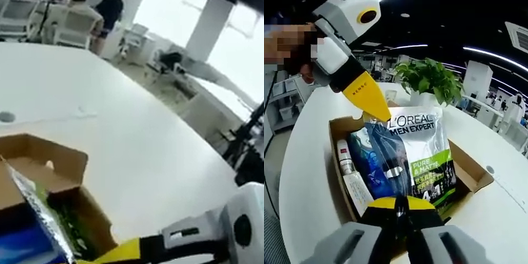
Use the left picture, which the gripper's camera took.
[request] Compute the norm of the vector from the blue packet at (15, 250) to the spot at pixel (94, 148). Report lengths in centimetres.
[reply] about 31.4 centimetres
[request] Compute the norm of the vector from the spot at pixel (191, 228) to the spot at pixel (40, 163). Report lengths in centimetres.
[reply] about 24.1 centimetres
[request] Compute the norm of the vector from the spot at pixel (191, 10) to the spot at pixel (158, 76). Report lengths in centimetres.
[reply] about 200.0 centimetres
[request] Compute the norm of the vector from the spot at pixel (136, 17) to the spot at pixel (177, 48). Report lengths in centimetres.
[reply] about 149.1 centimetres
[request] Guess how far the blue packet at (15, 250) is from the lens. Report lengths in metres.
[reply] about 0.178 metres
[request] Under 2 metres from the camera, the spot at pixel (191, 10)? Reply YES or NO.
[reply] NO
